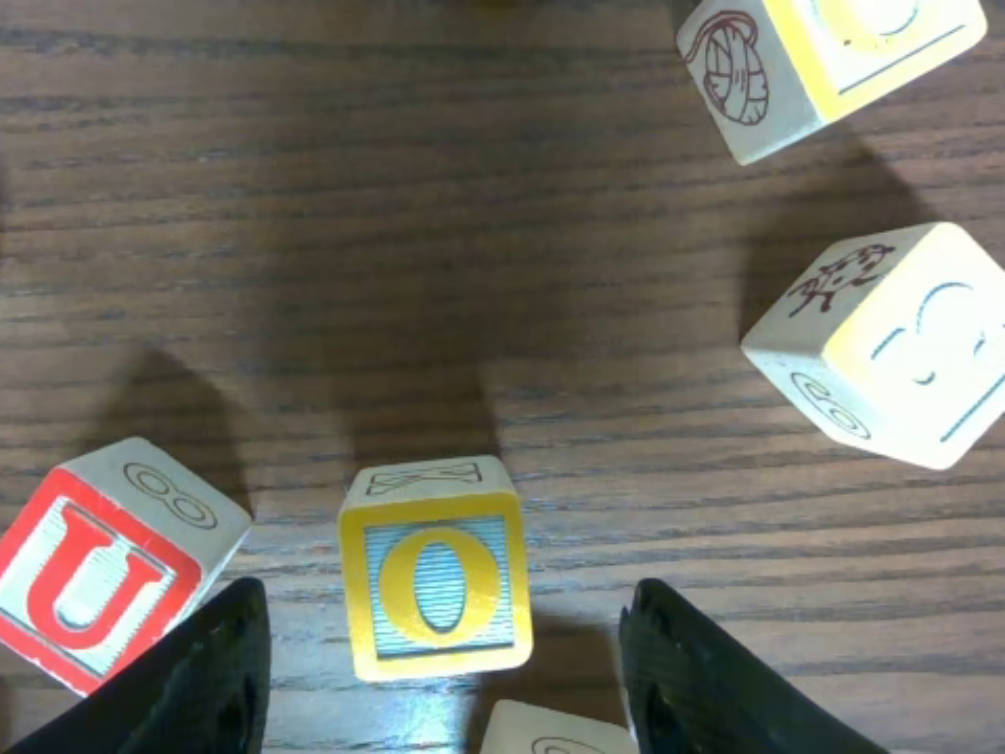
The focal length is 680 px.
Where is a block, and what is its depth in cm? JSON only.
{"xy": [905, 342], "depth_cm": 10.8}
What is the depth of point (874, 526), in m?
0.141
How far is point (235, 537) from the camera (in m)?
0.126
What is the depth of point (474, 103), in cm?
13.3
